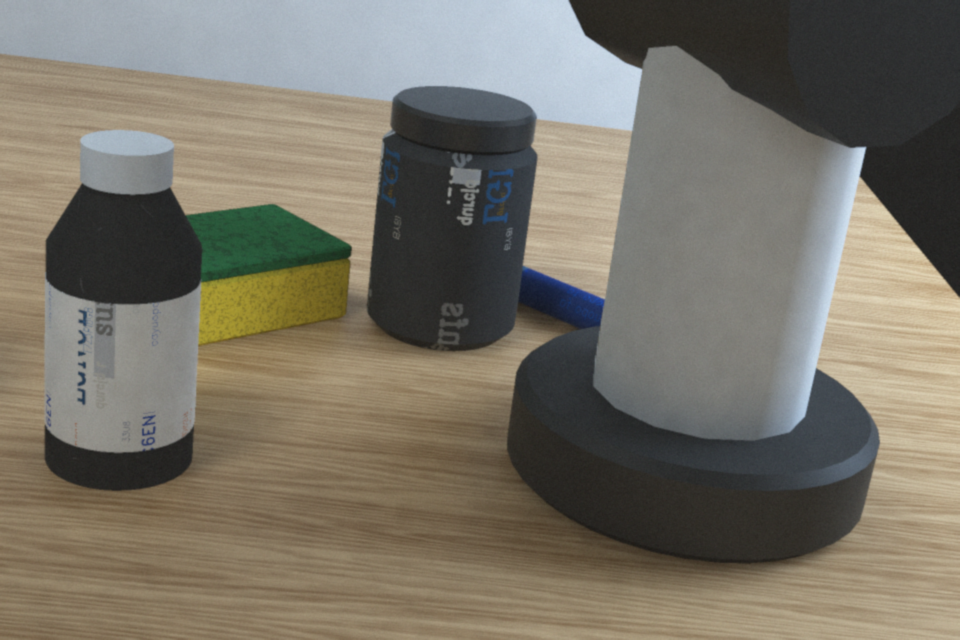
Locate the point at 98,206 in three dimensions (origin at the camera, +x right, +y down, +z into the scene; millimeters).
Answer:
(-124, -37, 457)

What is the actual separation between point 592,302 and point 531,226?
0.524 ft

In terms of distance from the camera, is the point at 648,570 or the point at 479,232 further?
the point at 479,232

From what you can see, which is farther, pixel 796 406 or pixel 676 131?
pixel 796 406

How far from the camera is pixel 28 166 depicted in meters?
0.807

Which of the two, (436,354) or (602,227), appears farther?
(602,227)

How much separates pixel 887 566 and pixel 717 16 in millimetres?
205

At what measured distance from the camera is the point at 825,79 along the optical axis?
426 millimetres

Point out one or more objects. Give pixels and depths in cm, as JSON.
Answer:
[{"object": "bottle", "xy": [121, 320], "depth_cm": 46.1}]

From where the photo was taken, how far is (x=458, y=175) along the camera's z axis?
0.594 meters

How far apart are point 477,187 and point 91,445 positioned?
20.3 cm

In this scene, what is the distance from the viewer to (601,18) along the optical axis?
0.493 m

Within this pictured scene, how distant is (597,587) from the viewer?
0.464 meters

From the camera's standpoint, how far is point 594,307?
661 mm

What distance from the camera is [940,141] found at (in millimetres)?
3007

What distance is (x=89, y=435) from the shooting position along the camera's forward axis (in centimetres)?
47.6

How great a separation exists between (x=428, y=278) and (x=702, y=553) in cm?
19.1

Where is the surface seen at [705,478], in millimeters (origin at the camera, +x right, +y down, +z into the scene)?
(76, 53, 473)
